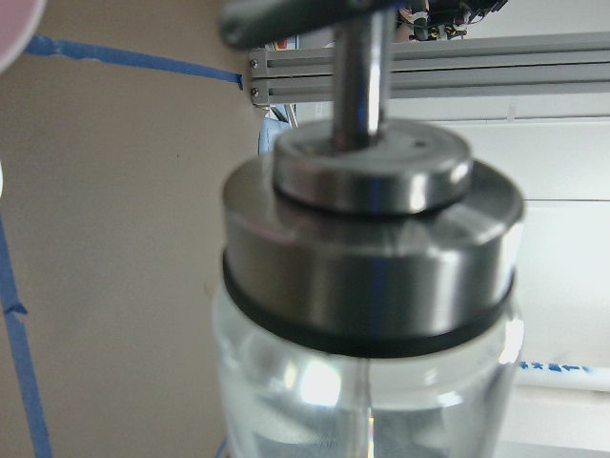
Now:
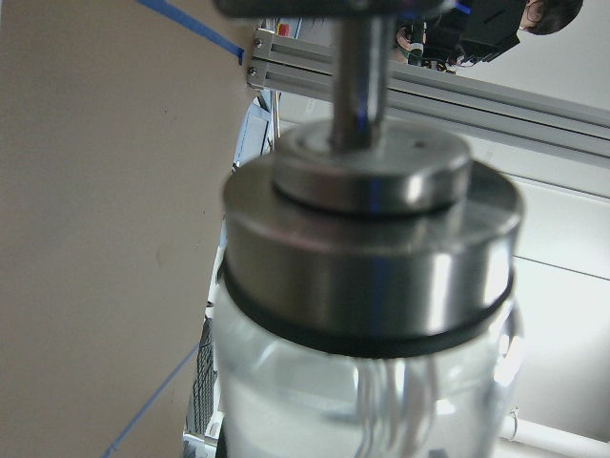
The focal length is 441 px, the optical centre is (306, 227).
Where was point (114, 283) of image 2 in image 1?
[170, 327]
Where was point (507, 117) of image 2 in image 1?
[521, 67]
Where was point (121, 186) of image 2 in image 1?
[153, 236]
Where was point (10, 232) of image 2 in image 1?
[57, 306]
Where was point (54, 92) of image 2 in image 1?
[66, 170]
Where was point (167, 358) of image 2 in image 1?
hidden
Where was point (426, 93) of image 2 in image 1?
[433, 65]
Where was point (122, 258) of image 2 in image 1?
[171, 301]
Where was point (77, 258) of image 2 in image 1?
[127, 313]
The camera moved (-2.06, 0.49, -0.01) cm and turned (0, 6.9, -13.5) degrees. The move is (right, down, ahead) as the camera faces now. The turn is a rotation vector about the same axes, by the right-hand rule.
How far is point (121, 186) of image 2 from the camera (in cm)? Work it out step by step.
Same point in image 1: (153, 236)
Lens distortion: small
With the camera's turn undone = (153, 236) rotated by (0, -6.9, 13.5) degrees = (93, 192)
Parallax in x = 93 - 121 = -28 px
Pixels from centre = 93 - 306 = -213 px
Depth = (focal length * move right - pixels from centre * move ahead) / parallax = (441 * (-2.06) - (-213) * (-0.01)) / (-28) = (-908.46 - 2.13) / (-28) = -910.59 / (-28) = 32.5 cm
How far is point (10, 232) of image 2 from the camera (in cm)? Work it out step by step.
Same point in image 1: (57, 306)
Lens distortion: small
With the camera's turn undone = (57, 306) rotated by (0, -6.9, 13.5) degrees = (-31, 241)
Parallax in x = -31 - 10 = -41 px
Pixels from centre = -31 - 306 = -337 px
Depth = (focal length * move right - pixels from centre * move ahead) / parallax = (441 * (-2.06) - (-337) * (-0.01)) / (-41) = (-908.46 - 3.37) / (-41) = -911.83 / (-41) = 22.2 cm
